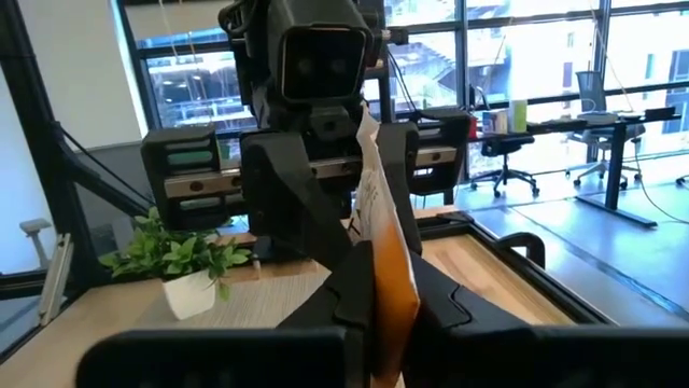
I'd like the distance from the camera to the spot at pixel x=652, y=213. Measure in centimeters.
282 centimeters.

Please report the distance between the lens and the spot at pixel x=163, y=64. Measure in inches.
128 inches.

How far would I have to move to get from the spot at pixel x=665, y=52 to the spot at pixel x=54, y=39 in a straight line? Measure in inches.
224 inches.

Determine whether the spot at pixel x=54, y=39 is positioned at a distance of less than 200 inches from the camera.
Yep.

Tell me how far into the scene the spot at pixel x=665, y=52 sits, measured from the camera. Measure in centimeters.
367 centimeters.

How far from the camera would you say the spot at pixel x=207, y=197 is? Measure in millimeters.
188 millimeters.

